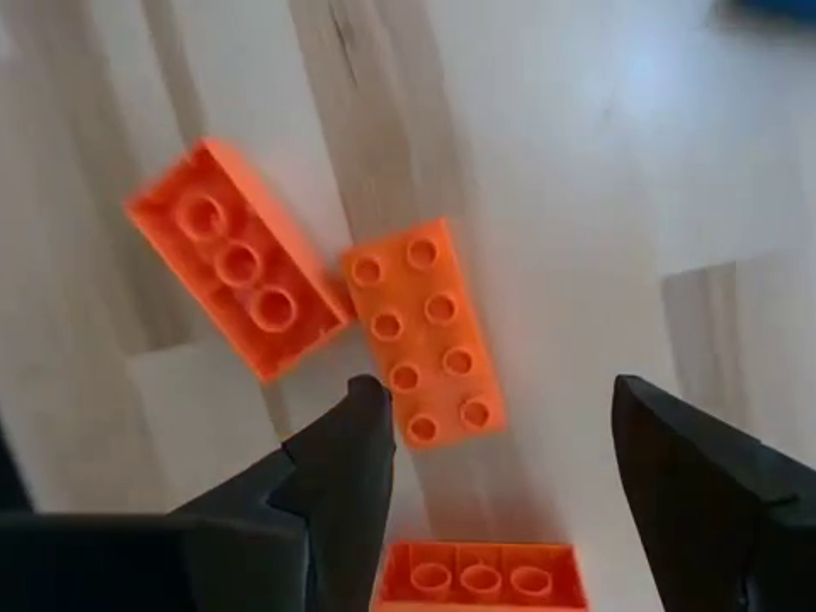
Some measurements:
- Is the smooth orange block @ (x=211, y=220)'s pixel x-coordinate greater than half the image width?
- no
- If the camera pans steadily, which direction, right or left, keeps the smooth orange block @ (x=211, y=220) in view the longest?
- left
